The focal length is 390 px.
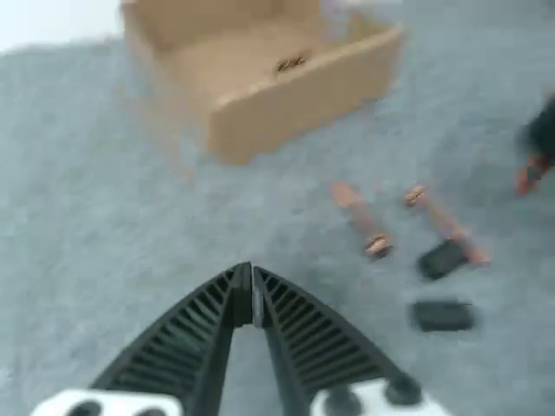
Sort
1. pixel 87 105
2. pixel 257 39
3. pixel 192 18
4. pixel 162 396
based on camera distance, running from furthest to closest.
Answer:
pixel 257 39 > pixel 192 18 > pixel 87 105 > pixel 162 396

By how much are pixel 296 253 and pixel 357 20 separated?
24.0 centimetres

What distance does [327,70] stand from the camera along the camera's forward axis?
0.32 metres

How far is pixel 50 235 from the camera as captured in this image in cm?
29.0

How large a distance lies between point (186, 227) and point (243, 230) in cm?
4.4

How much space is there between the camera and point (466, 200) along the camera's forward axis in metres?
0.32

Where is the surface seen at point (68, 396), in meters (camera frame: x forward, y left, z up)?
(0.070, 0.037, -0.034)

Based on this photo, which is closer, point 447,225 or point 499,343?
point 499,343

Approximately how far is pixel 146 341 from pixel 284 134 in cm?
26.9

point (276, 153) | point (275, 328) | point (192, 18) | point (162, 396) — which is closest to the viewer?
point (162, 396)

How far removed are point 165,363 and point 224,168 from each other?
25.8cm

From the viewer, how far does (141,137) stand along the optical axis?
35.7cm

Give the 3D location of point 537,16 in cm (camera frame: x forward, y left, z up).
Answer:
(52.2, -35.0, 25.7)

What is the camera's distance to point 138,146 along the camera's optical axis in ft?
1.15

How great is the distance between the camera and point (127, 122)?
36.9 cm

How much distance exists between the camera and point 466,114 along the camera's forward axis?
0.39 metres

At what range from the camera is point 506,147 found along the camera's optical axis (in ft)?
1.18

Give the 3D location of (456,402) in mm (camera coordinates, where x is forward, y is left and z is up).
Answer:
(228, -105, -113)

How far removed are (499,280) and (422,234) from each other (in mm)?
59

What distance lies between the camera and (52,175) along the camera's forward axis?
0.33 meters

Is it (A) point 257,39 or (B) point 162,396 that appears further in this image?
(A) point 257,39

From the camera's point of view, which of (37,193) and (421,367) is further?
(37,193)

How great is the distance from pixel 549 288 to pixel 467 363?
0.293 feet
